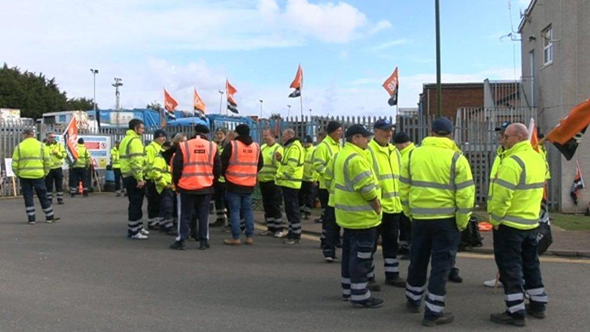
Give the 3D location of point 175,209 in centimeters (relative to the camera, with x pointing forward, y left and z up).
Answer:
(1231, 248, -90)

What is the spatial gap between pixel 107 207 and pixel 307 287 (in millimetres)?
11169

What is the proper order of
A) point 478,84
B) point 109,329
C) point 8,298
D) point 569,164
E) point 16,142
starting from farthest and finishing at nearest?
point 478,84 → point 16,142 → point 569,164 → point 8,298 → point 109,329

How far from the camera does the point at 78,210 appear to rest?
1628cm

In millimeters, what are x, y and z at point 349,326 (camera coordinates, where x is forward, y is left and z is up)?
(5855, -540, -1583)

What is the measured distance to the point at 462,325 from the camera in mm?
5934

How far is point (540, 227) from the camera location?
21.7 feet

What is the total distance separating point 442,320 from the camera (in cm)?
590

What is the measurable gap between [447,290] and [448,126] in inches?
90.5

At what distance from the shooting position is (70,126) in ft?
70.7

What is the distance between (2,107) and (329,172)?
5854cm

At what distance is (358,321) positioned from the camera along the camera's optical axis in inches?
237

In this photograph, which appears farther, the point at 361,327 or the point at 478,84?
the point at 478,84

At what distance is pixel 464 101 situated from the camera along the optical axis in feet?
123

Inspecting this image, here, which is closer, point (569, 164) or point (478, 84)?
point (569, 164)

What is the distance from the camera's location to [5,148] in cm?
2145

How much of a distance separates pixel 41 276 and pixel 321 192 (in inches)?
178

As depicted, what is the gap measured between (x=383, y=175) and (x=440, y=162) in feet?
4.90

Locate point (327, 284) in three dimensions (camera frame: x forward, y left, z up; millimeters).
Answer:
(7613, -415, -1522)

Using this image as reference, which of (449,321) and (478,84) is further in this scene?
(478,84)

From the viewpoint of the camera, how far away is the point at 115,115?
2766 centimetres

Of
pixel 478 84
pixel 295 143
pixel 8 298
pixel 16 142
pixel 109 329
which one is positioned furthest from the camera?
pixel 478 84

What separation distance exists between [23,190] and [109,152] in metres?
11.0
